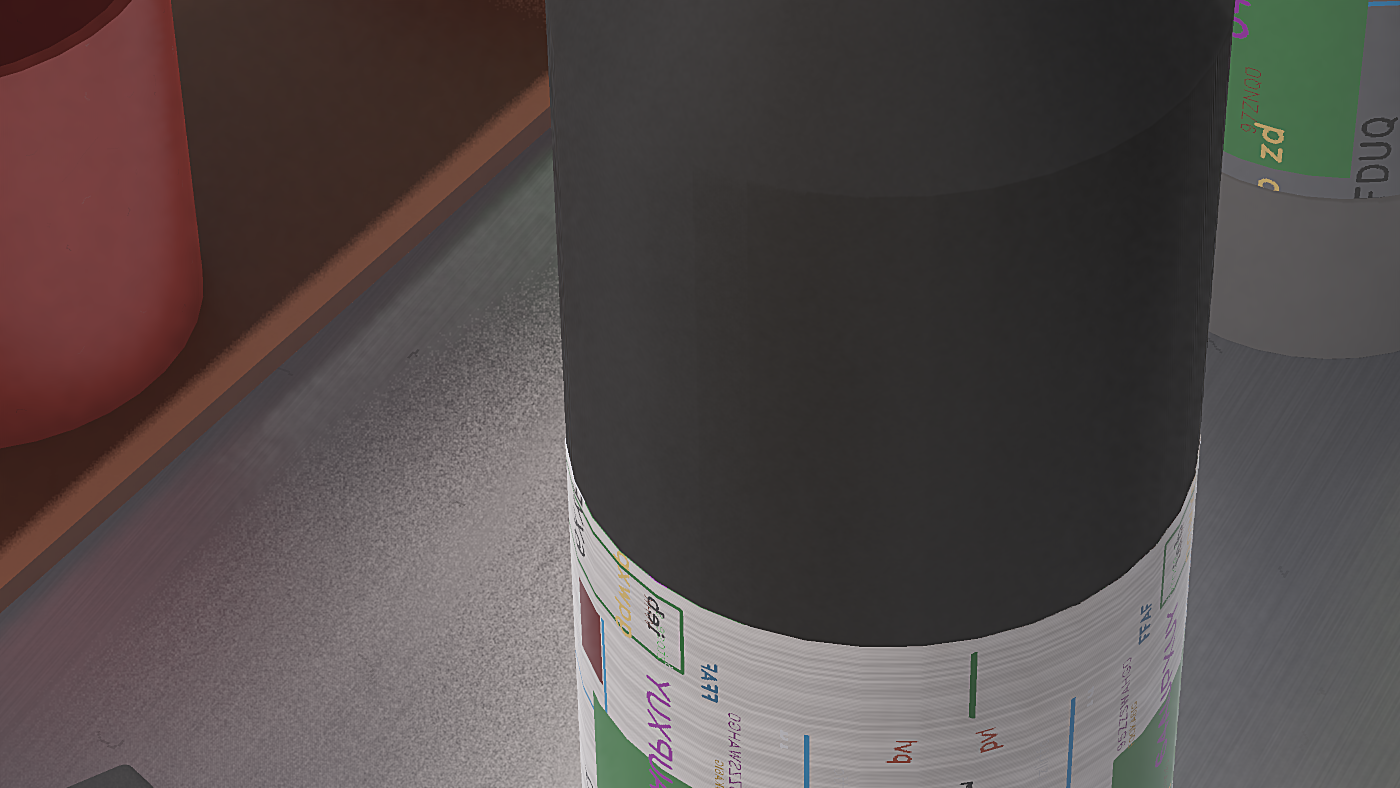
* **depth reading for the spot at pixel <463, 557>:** 83.1cm
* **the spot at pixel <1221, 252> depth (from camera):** 86.0cm
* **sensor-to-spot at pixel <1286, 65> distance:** 82.4cm
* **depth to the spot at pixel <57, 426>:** 84.8cm
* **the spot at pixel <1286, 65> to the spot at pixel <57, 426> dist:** 23.8cm
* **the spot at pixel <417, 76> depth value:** 92.9cm
